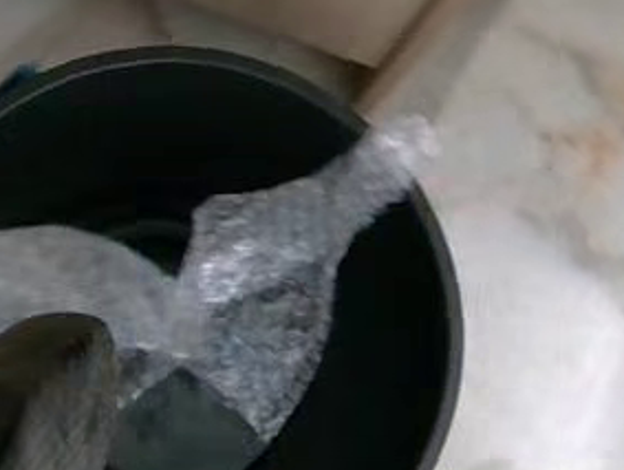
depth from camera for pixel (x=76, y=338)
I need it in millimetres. 90
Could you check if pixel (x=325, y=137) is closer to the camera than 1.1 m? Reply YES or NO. YES
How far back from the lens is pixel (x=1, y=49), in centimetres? 72.2
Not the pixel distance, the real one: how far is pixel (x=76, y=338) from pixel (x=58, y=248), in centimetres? 31.1
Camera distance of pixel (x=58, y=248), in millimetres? 388
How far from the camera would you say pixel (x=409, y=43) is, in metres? 0.609
